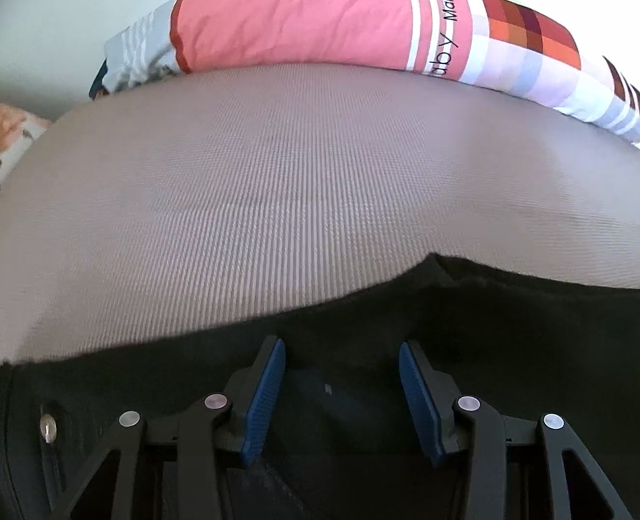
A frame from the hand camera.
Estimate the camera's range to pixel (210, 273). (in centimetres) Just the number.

15.3

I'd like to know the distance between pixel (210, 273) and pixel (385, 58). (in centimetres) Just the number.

32.2

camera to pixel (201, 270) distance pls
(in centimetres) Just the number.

15.4

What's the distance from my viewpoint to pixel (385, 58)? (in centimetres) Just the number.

30.0

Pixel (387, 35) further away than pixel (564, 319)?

yep

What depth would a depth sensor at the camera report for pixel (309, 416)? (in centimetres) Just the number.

10.7

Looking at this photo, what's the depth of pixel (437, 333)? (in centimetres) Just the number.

12.5

